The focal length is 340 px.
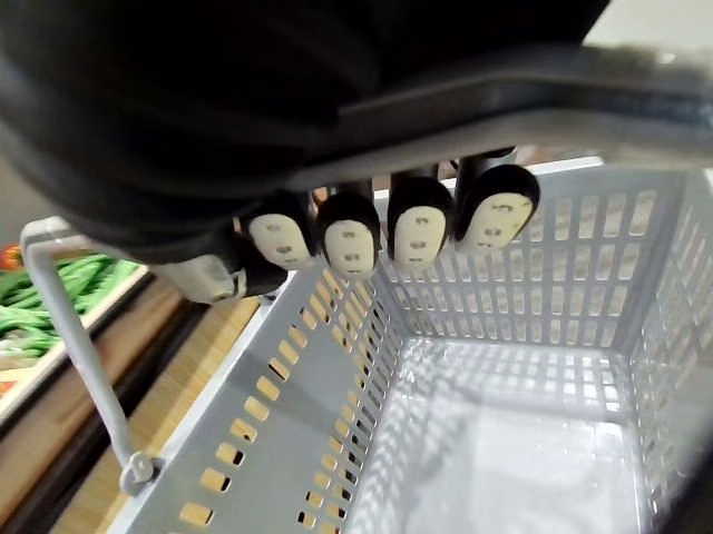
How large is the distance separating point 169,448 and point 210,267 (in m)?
0.114

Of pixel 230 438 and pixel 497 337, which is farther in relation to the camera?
pixel 497 337

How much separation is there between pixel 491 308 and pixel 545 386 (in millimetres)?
82

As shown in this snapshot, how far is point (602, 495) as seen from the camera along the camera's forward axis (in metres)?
0.241

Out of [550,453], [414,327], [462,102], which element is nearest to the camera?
[462,102]

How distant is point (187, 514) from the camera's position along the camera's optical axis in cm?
15.1

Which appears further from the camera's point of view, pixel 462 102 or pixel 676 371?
pixel 676 371

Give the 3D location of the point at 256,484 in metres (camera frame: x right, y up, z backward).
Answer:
(-0.051, -0.116, -0.190)

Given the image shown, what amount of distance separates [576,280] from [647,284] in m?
0.042

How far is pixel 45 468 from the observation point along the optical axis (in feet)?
0.998

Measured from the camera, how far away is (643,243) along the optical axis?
0.728 ft

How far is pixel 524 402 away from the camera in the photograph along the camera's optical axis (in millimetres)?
303

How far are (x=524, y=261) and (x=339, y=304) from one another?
0.504ft

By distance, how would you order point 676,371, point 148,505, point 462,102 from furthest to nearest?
point 676,371 → point 148,505 → point 462,102

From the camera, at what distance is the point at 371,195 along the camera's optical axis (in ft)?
0.284

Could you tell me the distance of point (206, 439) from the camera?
0.161 metres

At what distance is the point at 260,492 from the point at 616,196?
0.924 ft

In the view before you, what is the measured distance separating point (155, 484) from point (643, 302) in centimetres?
31.7

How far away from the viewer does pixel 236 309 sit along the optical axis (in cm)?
62.9

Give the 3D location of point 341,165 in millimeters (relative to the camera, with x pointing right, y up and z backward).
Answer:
(-1, 25, -72)

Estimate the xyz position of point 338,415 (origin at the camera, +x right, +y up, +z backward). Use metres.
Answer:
(-0.008, -0.107, -0.264)

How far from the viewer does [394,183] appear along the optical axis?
83mm

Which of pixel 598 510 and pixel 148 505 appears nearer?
pixel 148 505
